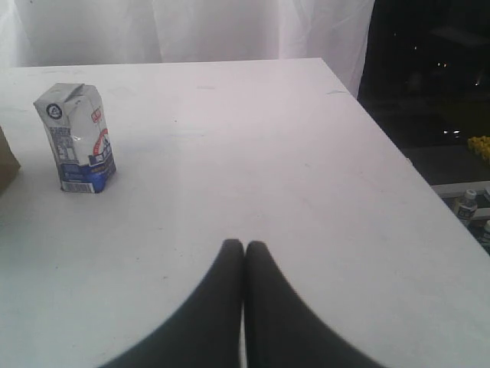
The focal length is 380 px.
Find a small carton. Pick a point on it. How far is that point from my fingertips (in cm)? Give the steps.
Where the fingertips would meet: pixel (242, 266), depth ≈ 12.0 cm
Small carton: pixel (70, 110), depth ≈ 34.3 cm
Forward = object depth − fingertip depth = 34.3 − 12.0 = 22.3 cm
Right of the fingertips ≈ -15.6 cm
Down from the fingertips ≈ -8.2 cm
Distance = √(forward² + right² + down²) = √(22.3² + (-15.6)² + (-8.2)²) = 28.4 cm
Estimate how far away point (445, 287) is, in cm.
29.5
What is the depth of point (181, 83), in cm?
63.7
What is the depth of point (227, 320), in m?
0.074
